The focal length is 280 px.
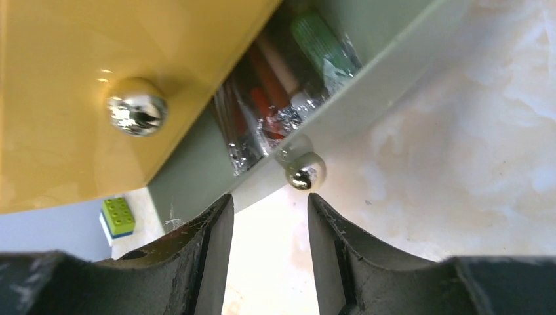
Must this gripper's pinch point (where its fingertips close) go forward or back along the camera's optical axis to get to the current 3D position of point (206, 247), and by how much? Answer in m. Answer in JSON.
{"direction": "back", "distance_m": 0.062}

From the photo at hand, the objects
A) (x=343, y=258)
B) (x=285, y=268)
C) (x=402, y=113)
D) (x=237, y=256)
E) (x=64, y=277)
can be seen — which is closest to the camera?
(x=64, y=277)

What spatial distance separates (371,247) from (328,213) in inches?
1.29

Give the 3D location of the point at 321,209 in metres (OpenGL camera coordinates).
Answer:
(0.018, -0.020, -0.116)

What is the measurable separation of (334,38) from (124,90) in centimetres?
12.4

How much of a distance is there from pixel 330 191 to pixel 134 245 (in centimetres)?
40.7

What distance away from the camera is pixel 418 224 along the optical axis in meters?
0.167

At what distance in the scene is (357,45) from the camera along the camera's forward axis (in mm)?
168

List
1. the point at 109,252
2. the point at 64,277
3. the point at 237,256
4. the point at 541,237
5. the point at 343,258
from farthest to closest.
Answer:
1. the point at 109,252
2. the point at 237,256
3. the point at 541,237
4. the point at 343,258
5. the point at 64,277

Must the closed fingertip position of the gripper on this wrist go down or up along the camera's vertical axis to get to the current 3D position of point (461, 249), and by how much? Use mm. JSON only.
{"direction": "down", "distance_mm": 28}

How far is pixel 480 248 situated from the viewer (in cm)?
14.7

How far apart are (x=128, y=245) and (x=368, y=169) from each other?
463mm

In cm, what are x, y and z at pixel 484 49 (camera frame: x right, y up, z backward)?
(10.4, 5.5, -14.1)

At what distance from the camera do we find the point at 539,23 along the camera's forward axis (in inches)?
5.00

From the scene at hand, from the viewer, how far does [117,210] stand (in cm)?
46.7

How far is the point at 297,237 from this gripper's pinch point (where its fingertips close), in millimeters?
95

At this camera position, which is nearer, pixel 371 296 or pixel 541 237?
pixel 371 296

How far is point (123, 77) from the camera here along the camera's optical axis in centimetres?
10.7

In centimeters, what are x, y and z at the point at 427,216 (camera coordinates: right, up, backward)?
(8.6, -3.3, -16.4)

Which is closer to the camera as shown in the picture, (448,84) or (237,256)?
(448,84)

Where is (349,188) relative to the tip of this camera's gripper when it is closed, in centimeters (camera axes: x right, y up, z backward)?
(5.4, 0.1, -4.8)

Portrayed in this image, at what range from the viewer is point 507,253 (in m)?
0.140

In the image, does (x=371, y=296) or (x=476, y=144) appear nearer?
(x=371, y=296)

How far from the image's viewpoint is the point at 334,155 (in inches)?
7.99

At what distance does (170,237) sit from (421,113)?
147 mm

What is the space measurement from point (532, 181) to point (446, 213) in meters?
0.041

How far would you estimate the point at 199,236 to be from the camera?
0.088 meters
